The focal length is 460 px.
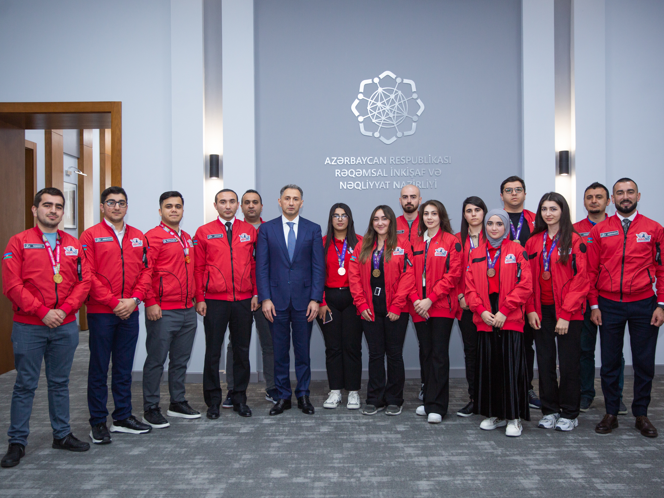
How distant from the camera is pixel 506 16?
4718mm

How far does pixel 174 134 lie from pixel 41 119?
1.61 meters

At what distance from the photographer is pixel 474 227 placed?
129 inches

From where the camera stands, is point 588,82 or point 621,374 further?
point 588,82

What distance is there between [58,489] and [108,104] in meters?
3.70

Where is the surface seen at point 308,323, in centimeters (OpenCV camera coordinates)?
(-19, 59, 363)

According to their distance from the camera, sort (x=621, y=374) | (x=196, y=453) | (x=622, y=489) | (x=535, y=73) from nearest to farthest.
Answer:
1. (x=622, y=489)
2. (x=196, y=453)
3. (x=621, y=374)
4. (x=535, y=73)

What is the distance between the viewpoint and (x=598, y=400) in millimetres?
3840

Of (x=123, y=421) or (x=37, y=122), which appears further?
(x=37, y=122)

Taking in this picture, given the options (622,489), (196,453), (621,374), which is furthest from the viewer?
(621,374)

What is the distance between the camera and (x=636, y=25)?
15.5 feet

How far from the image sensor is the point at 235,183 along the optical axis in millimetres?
4640

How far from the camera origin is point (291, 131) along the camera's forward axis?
15.6 ft

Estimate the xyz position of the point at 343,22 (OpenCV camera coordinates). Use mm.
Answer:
(121, -2356, 4742)

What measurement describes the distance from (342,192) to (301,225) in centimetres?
121

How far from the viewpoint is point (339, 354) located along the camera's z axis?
372 centimetres

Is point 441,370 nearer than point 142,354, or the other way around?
point 441,370

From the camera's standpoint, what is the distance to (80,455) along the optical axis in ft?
9.24

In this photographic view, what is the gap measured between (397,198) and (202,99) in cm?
224

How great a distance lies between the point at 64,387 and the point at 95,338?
34cm

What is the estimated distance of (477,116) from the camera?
15.5 feet

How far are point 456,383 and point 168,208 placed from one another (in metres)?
3.07

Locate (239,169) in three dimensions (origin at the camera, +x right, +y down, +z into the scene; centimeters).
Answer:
(-94, -81, 465)
